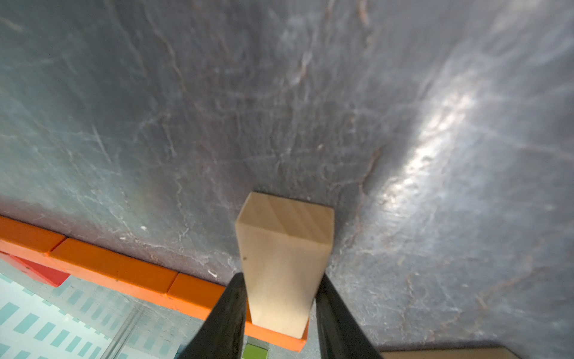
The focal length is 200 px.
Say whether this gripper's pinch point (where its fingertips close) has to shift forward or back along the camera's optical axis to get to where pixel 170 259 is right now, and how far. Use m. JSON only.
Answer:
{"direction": "forward", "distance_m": 0.035}

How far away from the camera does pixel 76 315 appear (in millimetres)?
465

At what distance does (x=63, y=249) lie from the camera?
142mm

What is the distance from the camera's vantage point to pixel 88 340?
0.588 meters

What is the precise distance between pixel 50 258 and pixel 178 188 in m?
0.141

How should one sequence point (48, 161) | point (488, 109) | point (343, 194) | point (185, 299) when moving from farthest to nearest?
1. point (185, 299)
2. point (48, 161)
3. point (343, 194)
4. point (488, 109)

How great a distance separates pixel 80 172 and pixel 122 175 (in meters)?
0.026

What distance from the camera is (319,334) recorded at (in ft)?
0.296

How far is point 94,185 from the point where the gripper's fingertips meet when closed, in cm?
10.2

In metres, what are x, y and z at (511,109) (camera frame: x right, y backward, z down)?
(0.048, -0.042, -0.013)

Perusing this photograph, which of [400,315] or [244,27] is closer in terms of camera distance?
[244,27]

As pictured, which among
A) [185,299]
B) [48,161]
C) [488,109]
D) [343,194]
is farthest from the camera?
[185,299]

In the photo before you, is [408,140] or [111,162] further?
[111,162]

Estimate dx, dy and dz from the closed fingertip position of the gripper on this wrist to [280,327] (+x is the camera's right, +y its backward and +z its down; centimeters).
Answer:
(-0.1, -1.5, 2.8)

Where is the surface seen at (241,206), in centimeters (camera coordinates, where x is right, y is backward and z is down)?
(-1.6, -8.0, 1.2)

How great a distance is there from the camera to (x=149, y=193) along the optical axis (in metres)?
0.090

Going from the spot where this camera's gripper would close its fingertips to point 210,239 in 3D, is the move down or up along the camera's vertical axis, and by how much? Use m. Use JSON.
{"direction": "up", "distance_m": 0.020}

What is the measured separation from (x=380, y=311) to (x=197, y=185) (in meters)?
0.110

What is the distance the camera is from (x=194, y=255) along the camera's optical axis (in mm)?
118

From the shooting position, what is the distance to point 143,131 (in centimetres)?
6.9

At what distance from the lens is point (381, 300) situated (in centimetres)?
9.9

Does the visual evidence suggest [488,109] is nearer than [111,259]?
Yes

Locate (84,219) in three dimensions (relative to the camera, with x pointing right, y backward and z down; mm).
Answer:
(-123, -125, 26)

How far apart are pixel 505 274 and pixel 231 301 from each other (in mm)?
98

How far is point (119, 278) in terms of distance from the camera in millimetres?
132

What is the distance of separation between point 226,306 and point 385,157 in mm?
71

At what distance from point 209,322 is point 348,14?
0.285 feet
